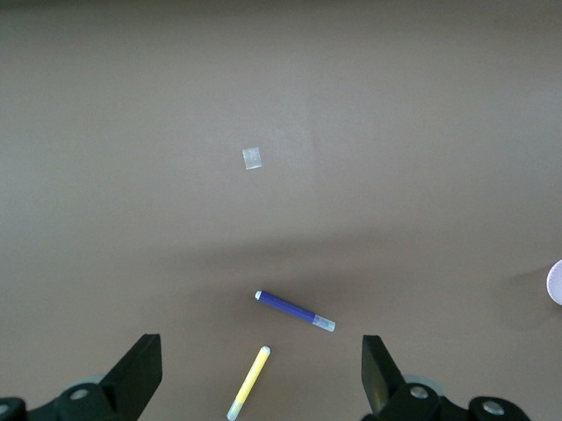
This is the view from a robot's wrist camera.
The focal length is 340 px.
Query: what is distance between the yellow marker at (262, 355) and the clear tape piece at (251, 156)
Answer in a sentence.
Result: The Euclidean distance from the yellow marker at (262, 355) to the clear tape piece at (251, 156) measures 30.8 cm.
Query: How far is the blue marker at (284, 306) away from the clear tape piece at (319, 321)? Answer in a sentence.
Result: The clear tape piece at (319, 321) lies at a distance from the blue marker at (284, 306) of about 5.9 cm.
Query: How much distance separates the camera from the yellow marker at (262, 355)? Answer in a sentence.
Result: The camera is separated from the yellow marker at (262, 355) by 52.9 cm.
